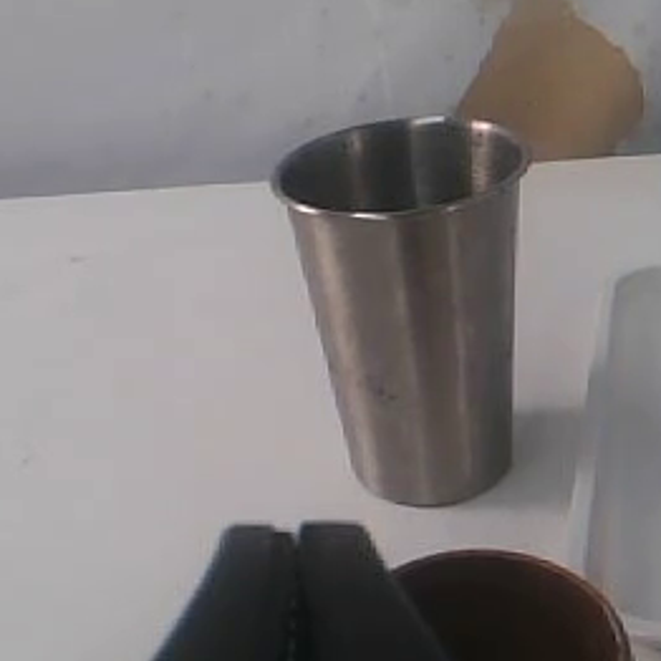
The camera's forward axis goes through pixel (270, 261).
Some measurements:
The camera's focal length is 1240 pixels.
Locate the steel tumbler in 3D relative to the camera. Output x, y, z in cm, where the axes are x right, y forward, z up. [4.2, 38.2, -1.3]
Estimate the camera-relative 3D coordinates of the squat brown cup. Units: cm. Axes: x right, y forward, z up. [6.3, 29.1, -9.1]
